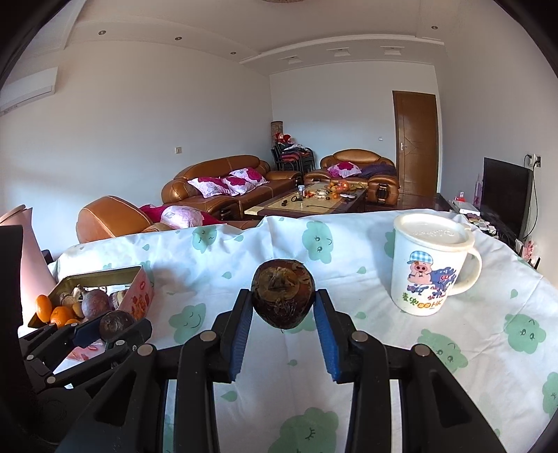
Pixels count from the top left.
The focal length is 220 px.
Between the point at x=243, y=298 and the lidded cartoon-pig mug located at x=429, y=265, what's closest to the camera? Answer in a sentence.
The point at x=243, y=298 is the nearer one.
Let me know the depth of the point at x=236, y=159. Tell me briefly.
Close to 10.6 ft.
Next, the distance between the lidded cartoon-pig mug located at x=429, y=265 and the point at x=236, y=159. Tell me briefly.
~11.3 ft
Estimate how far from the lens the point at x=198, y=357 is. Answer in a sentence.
The camera is 0.2 ft from the point at x=198, y=357.
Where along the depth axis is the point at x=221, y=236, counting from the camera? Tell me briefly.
1.0 ft.
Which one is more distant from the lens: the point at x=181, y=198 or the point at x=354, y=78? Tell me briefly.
the point at x=354, y=78
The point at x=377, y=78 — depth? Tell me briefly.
Looks like 9.8 ft.
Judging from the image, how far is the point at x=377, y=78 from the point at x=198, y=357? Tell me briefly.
Roughly 15.5 ft in a straight line.
